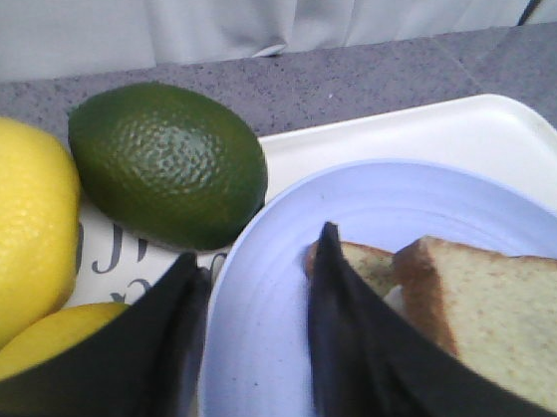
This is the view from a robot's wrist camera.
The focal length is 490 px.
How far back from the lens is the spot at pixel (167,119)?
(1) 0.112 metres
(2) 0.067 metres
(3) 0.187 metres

3

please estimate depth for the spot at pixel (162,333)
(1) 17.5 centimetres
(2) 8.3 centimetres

2

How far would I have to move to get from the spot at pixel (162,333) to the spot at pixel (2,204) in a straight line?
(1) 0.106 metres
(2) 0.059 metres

1

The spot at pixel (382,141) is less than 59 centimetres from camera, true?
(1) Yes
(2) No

1

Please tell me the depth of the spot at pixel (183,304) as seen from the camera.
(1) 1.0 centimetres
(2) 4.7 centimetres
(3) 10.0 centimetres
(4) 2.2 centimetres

3

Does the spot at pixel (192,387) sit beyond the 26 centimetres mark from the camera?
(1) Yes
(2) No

2

